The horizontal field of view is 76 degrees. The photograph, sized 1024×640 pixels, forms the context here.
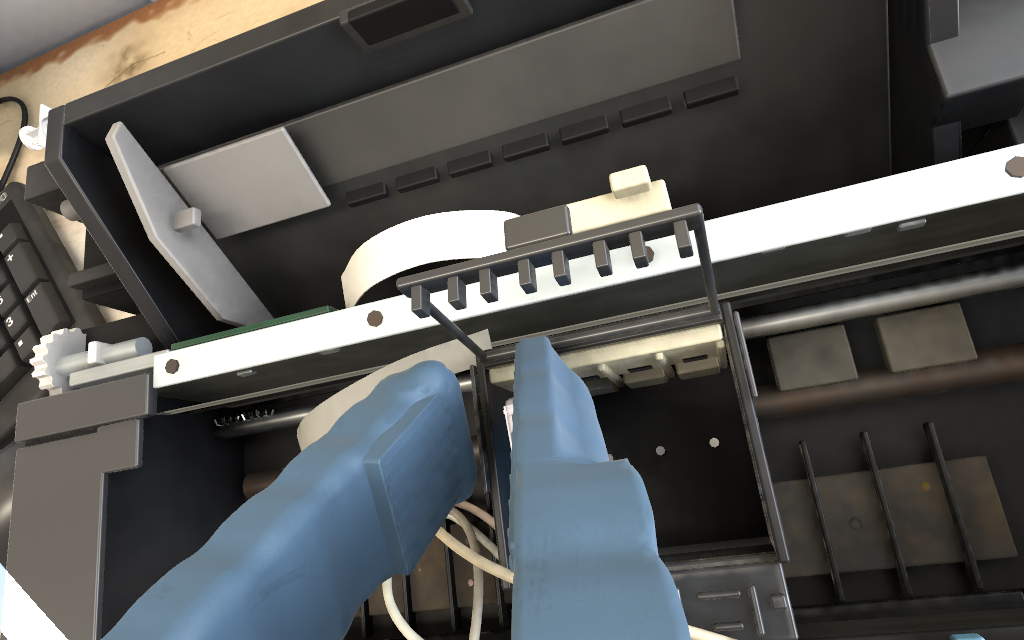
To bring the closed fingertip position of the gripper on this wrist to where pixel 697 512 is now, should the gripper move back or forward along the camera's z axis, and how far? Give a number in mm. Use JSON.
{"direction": "forward", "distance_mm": 24}

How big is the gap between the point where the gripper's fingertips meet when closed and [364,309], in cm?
6.5

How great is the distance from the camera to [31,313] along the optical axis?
0.388 metres

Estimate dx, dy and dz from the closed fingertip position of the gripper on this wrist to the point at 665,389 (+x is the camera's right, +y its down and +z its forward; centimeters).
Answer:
(5.1, 0.2, 3.7)

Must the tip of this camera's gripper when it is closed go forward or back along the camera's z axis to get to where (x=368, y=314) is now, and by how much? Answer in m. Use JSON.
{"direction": "forward", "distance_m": 0.025}

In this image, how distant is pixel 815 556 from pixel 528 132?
0.175 metres

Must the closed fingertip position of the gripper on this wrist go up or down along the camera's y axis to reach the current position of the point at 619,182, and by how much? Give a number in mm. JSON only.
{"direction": "up", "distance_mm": 62}

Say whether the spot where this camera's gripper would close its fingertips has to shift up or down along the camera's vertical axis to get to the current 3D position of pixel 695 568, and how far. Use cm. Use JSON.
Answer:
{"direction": "down", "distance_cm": 4.8}

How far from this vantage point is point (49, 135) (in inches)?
9.06

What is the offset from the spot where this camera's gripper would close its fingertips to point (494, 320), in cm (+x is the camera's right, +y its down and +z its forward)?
(-0.9, -2.2, 3.5)

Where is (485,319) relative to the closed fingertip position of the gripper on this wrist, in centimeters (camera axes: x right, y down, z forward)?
(-1.2, -2.2, 3.2)

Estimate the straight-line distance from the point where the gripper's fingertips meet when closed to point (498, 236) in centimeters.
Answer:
5.1

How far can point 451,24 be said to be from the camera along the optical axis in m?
0.202

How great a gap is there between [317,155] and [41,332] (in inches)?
10.21

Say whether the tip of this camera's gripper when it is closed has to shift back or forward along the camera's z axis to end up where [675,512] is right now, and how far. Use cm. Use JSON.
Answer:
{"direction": "forward", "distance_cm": 2.7}

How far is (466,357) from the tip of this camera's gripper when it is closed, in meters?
0.029

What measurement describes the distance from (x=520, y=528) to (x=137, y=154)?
0.663 feet

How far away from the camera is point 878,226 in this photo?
7.33 inches

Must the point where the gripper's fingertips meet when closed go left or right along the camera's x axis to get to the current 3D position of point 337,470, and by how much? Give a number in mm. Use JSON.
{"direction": "left", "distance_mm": 39}

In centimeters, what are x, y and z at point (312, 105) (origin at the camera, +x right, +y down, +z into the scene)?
(-7.0, -7.5, 22.8)
